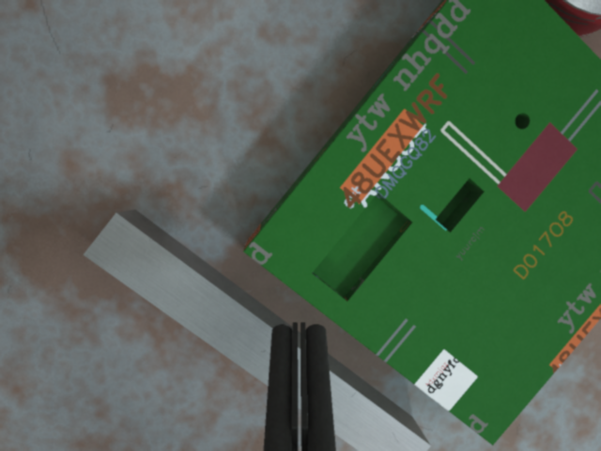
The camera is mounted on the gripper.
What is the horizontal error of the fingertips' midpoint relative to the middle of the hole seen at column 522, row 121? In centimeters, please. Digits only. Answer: 13
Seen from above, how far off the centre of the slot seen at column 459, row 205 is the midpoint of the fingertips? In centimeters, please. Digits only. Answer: 9
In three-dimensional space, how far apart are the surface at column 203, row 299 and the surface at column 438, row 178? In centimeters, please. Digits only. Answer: 12
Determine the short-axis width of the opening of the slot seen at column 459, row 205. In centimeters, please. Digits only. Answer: 1
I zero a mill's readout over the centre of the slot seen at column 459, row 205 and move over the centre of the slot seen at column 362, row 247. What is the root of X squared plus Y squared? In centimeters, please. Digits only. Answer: 5
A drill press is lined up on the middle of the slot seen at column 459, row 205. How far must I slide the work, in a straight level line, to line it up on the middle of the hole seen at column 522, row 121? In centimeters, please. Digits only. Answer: 5
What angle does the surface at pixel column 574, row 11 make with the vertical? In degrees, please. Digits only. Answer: 1
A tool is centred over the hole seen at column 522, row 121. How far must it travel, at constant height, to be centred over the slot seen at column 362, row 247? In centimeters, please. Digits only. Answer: 9
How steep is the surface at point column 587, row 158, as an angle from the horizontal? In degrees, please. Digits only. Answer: 0
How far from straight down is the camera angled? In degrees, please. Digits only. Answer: 8
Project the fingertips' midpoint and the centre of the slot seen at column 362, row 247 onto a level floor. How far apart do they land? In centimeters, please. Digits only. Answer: 4
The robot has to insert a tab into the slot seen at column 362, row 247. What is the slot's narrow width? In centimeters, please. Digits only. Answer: 2
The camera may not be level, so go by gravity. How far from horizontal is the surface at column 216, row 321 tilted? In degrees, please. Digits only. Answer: 0
